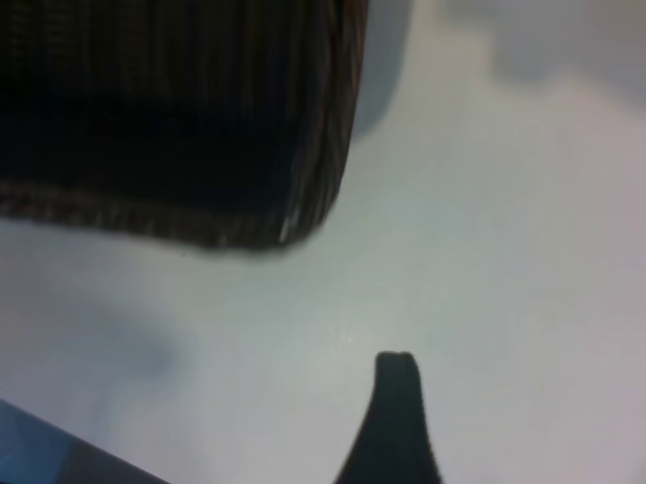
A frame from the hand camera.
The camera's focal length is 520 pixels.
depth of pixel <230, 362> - 307 mm.
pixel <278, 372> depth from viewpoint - 303 mm.
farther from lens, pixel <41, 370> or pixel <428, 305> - Pixel <41, 370>.
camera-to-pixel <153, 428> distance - 319 mm.
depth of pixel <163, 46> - 249 mm.
